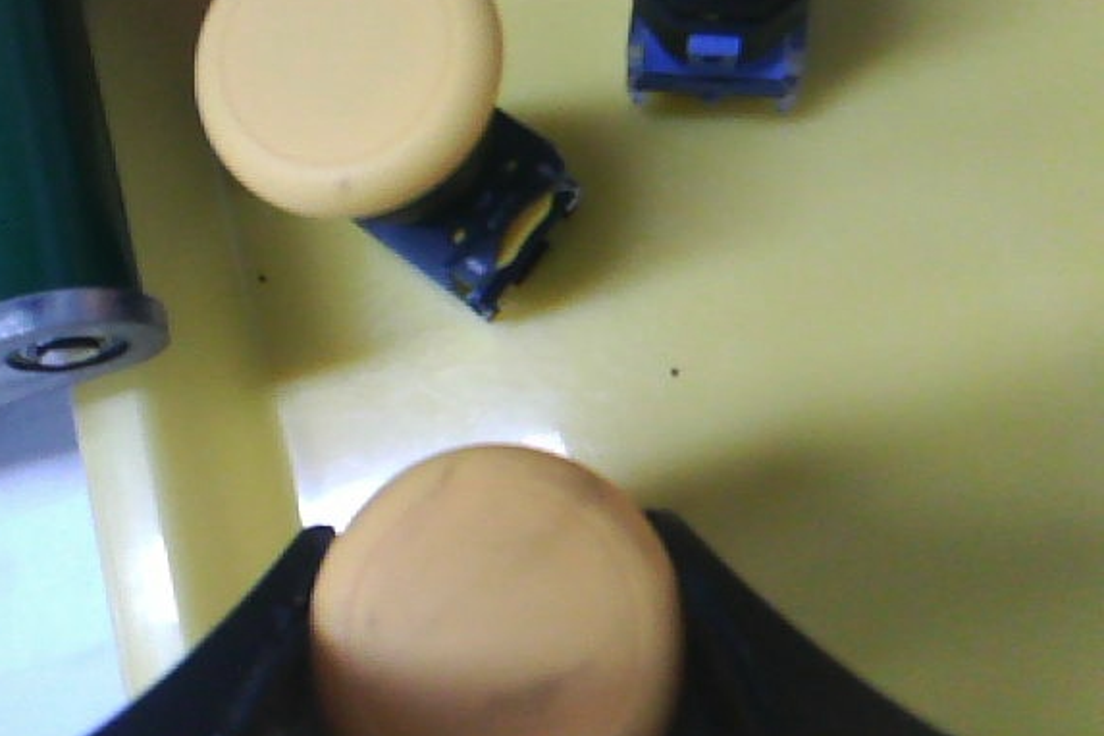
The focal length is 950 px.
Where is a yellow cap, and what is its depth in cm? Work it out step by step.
Pixel: (347, 52)
Endpoints: (197, 63), (499, 63)
Apparent size = 499 - 197 = 302 px
Physical size ≈ 3.8 cm
Distance from the camera = focal length * physical size / apparent size = 950 * 3.8 / 302 = 12.0 cm
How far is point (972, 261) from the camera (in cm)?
17.1
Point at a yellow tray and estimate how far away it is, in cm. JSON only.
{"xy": [815, 326], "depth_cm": 17.4}
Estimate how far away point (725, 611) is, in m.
0.09
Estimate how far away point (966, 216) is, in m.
0.17
